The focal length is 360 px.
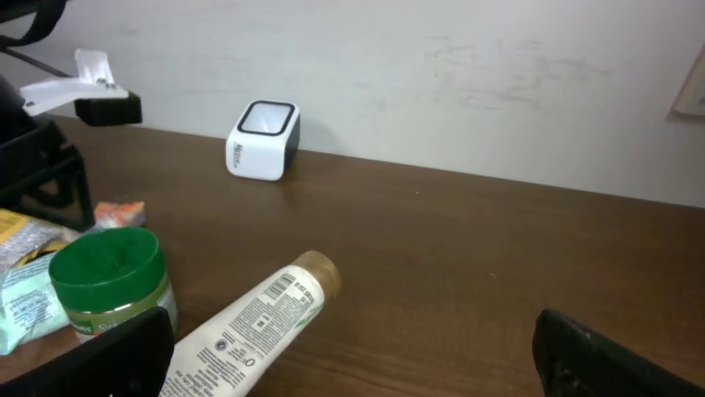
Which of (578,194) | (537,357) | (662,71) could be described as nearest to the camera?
(537,357)

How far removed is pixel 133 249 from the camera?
25.2cm

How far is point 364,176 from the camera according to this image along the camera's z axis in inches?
22.57

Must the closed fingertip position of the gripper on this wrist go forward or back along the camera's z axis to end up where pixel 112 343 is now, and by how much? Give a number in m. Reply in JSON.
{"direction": "back", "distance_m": 0.022}

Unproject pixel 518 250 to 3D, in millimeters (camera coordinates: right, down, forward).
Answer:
(202, 64, 426)

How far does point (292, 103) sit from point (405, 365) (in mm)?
474

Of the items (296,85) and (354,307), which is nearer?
(354,307)

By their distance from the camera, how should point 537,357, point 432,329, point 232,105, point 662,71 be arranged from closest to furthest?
point 537,357, point 432,329, point 662,71, point 232,105

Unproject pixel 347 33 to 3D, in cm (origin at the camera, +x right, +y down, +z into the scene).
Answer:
(-0.3, -25.3, 55.1)

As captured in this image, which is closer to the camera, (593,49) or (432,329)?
(432,329)

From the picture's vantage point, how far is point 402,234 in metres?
0.44

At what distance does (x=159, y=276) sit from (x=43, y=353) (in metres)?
0.12

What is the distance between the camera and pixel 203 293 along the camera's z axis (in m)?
0.33

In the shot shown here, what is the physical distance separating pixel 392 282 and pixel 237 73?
0.46m

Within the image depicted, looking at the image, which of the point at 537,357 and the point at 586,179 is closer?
the point at 537,357

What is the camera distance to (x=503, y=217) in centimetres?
49.2

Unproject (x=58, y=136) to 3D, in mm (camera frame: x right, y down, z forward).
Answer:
(-216, -45, 263)

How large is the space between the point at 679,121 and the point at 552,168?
173 mm

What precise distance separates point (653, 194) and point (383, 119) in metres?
0.45

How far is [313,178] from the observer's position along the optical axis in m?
0.56

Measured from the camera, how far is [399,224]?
459mm

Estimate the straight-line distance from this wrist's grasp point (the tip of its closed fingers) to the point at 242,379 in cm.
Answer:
17.0

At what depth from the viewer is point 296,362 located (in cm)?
27.6

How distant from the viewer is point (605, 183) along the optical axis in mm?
577

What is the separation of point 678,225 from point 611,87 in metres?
0.22

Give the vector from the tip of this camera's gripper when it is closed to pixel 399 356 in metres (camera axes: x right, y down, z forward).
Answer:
(0.040, 0.093, 0.192)

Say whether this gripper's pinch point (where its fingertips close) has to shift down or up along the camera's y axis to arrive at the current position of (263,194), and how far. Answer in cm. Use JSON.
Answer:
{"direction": "up", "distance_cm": 3.8}
